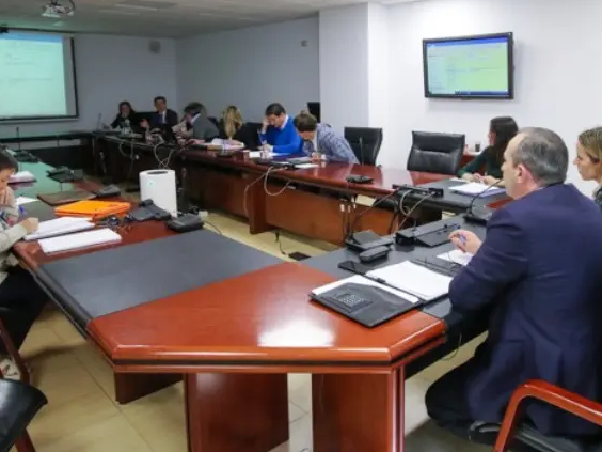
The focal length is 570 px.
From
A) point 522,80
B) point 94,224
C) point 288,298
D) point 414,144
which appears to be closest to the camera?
point 288,298

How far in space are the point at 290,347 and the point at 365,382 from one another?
0.43m

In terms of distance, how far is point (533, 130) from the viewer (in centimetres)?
154

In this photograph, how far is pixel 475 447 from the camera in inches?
78.3

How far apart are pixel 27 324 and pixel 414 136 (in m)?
3.12

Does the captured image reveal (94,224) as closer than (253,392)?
No

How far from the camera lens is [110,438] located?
219cm

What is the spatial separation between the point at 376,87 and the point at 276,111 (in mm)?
1767

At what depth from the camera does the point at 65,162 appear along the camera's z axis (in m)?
9.47

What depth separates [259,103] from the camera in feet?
30.2

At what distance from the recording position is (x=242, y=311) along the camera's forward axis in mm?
1562

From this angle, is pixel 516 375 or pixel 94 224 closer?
pixel 516 375

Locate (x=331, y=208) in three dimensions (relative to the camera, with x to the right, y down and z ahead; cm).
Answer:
(24, -13, 435)

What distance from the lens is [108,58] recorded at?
34.0 ft

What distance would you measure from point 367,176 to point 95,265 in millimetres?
2252

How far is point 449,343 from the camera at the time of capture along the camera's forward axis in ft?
5.42

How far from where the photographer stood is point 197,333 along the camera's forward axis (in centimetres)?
142

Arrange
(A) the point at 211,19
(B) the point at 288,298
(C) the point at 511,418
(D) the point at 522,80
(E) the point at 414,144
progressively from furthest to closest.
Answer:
(A) the point at 211,19, (D) the point at 522,80, (E) the point at 414,144, (B) the point at 288,298, (C) the point at 511,418

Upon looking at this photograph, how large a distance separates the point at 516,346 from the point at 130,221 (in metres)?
1.82

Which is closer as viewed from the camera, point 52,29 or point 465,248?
point 465,248

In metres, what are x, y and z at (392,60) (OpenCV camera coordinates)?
(1.11, -1.98, 6.88)

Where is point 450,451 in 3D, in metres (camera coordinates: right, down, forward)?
(0.53, 0.80, 1.97)

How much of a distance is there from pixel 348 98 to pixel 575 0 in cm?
288
